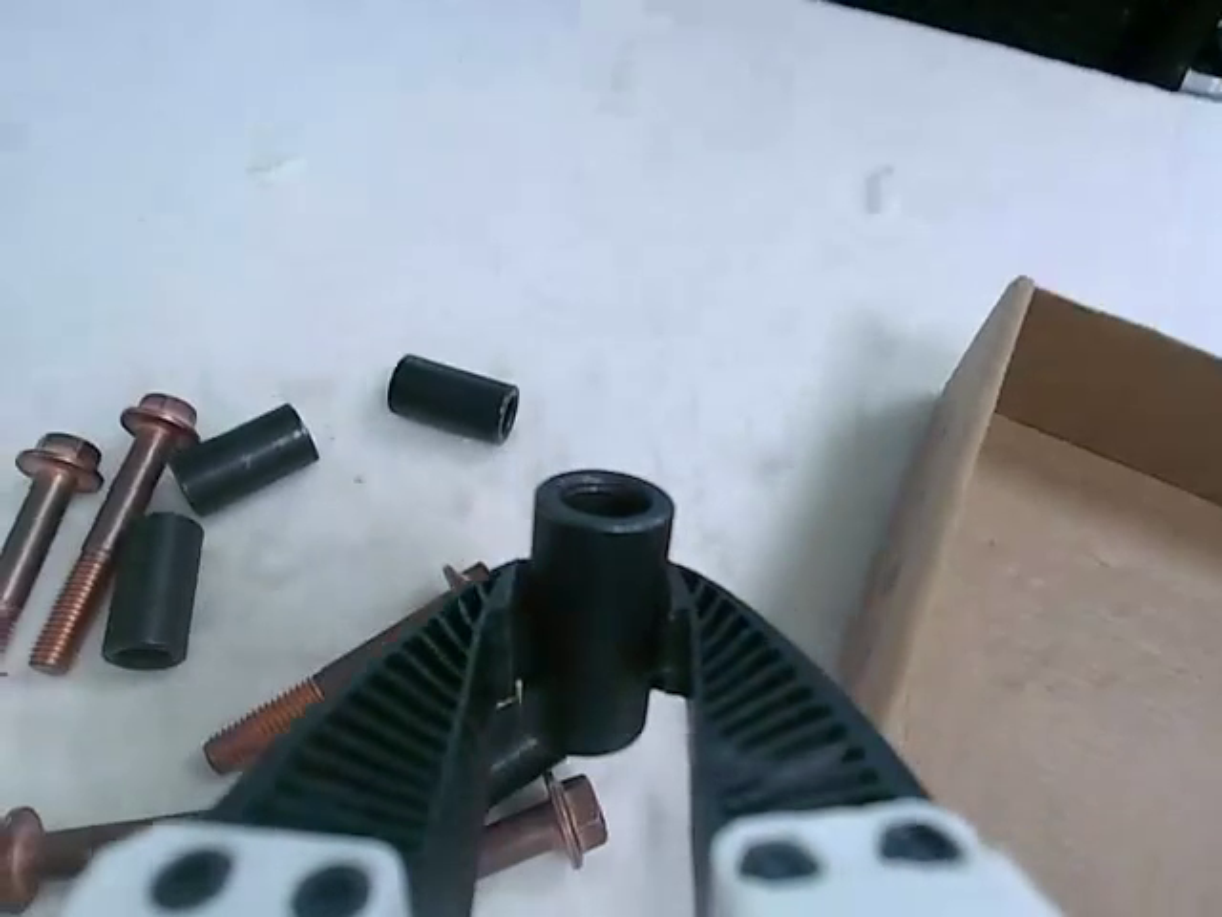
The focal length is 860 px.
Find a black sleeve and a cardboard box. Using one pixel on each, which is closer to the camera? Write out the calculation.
Black sleeve: at (600, 574), depth ~ 11.8 cm
Cardboard box: at (1072, 633), depth ~ 23.4 cm
Depths: 11.8 < 23.4
Closer to the camera: black sleeve
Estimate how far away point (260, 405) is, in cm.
26.3
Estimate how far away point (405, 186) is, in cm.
32.2
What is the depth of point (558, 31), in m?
0.385
